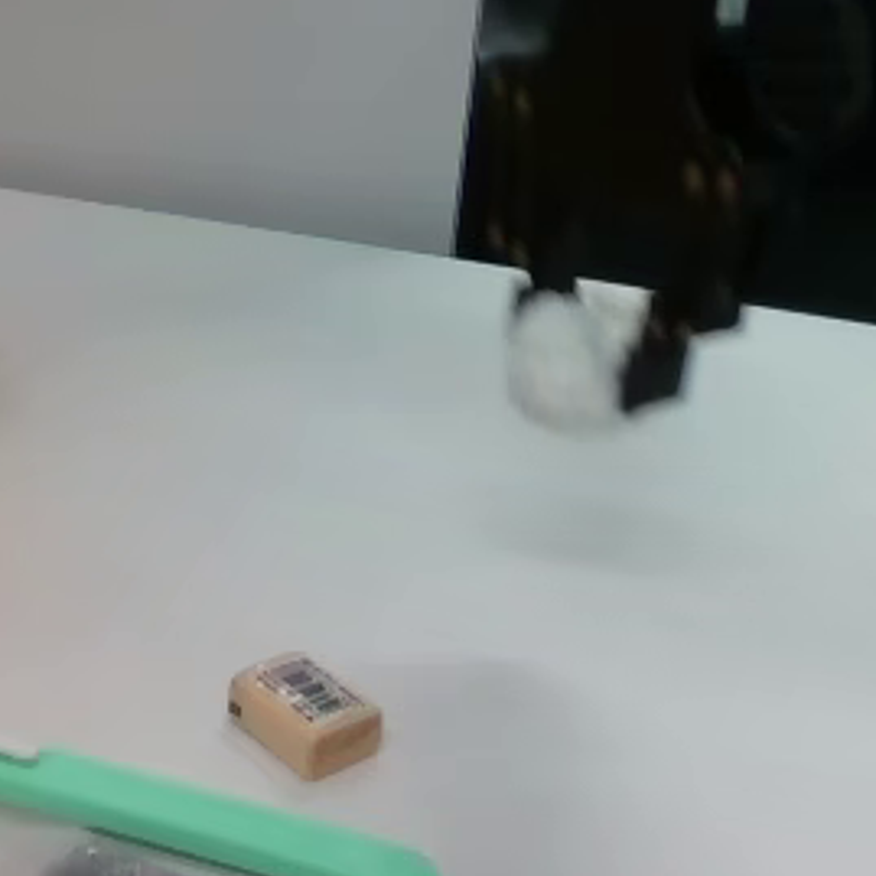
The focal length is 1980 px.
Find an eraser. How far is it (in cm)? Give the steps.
Location: (288, 701)
Opposite edges: (249, 671), (361, 760)
Size in the image = √((361 - 249)² + (760 - 671)²) = 143 px
Actual size ≈ 3.4 cm
Distance = focal length · actual size / size in the image = 1980 · 3.4 / 143 = 47.1 cm
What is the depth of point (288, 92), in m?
0.828
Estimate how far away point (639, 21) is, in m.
0.465
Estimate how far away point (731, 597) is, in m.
0.559
